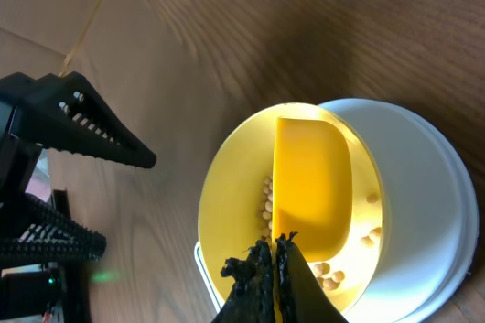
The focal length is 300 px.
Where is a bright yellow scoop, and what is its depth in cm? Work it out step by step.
Pixel: (311, 174)
Edges: (311, 261), (313, 120)
Apparent size = √((313 − 311)² + (261 − 120)²) = 141 px
True size ≈ 5.7 cm
Distance from the camera = focal length × true size / apparent size = 300 × 5.7 / 141 = 12.1 cm
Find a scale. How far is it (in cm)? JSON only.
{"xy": [431, 205], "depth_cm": 15.1}
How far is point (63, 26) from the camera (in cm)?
71.5
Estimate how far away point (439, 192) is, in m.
0.150
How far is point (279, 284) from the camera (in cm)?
7.4
